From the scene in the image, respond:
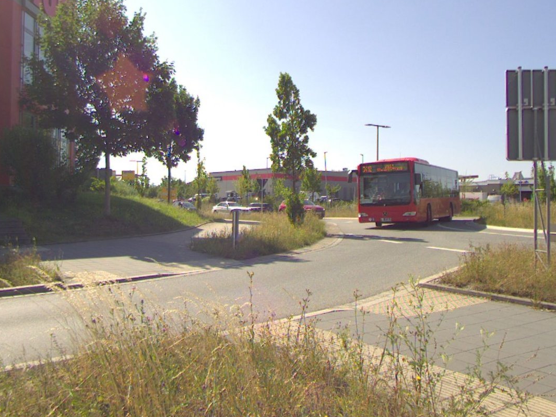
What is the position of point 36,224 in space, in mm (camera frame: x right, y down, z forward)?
(-7515, 479, 15212)

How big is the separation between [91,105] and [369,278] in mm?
11077

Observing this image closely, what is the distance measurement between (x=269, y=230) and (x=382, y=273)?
20.9 feet

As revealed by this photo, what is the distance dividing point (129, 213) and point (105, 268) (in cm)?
987

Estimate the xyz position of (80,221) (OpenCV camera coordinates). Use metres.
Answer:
(-6.76, 0.44, 16.91)

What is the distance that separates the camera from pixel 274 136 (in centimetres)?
2129

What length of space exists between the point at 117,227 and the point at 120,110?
3889 millimetres

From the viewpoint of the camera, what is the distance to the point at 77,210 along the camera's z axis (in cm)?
1830

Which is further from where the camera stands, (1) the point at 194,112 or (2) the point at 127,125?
(1) the point at 194,112

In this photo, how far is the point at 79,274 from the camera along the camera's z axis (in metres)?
9.19

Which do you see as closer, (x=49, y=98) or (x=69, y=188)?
(x=49, y=98)

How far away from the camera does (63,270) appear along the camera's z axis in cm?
964

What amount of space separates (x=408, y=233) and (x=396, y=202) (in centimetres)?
456

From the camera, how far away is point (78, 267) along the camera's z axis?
10.0 m

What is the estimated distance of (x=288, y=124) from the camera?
21.4 m

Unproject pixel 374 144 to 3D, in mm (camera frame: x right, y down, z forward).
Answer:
(7373, -4822, 41198)

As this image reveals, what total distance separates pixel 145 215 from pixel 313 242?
7.87m

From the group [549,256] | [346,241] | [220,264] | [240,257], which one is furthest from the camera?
[346,241]

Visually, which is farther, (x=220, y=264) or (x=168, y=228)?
(x=168, y=228)

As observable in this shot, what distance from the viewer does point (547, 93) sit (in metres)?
9.63

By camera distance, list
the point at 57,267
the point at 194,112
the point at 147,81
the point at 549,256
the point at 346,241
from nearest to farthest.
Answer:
the point at 549,256
the point at 57,267
the point at 346,241
the point at 147,81
the point at 194,112

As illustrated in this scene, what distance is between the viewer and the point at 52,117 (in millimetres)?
15990

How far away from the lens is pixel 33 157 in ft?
61.6
